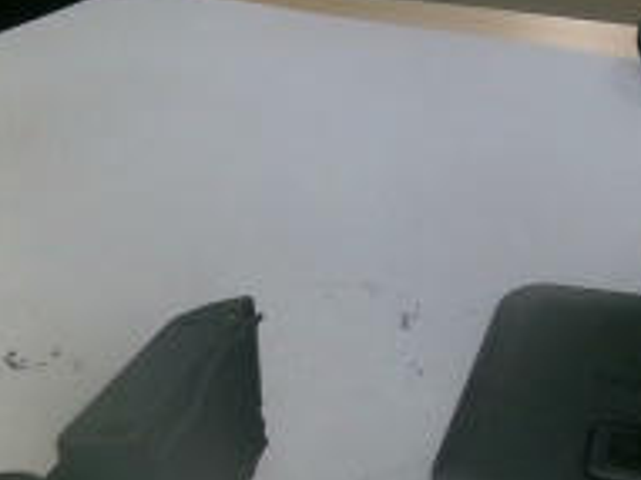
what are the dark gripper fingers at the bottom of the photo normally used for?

they're used for grabbing and holding things.

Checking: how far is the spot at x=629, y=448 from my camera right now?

108mm

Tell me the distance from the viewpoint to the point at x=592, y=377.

121mm

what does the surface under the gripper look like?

it's a plain white surface with a few dark scuff marks on it.

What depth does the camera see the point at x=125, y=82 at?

456mm

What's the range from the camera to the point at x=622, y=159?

289mm

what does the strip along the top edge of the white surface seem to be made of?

light-coloured wood

